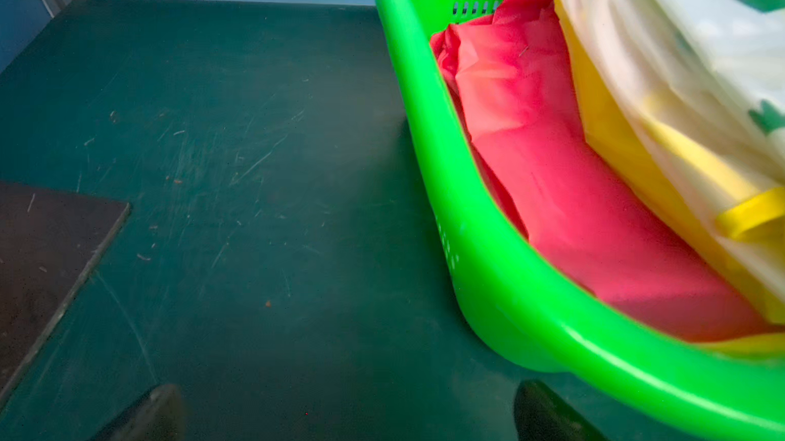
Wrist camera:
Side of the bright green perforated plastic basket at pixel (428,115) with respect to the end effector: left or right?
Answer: The answer is right.
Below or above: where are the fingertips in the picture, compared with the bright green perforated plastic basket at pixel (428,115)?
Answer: In the picture, the fingertips are below the bright green perforated plastic basket at pixel (428,115).
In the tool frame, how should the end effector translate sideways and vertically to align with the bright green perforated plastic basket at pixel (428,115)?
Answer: Move the gripper 2.3 centimetres right and 5.6 centimetres up.
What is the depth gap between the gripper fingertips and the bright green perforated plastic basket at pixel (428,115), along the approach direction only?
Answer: Around 4.0 centimetres to go.
